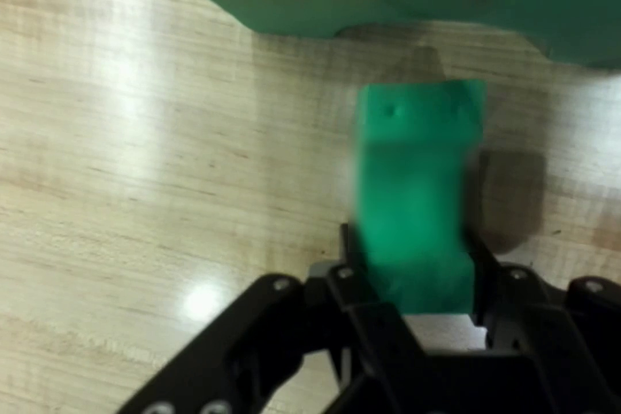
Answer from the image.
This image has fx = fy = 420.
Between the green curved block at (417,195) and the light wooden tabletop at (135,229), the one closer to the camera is the green curved block.
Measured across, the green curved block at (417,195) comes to 35 mm.
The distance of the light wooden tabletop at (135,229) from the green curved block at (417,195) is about 133 mm.
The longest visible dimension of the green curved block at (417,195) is 72 mm.
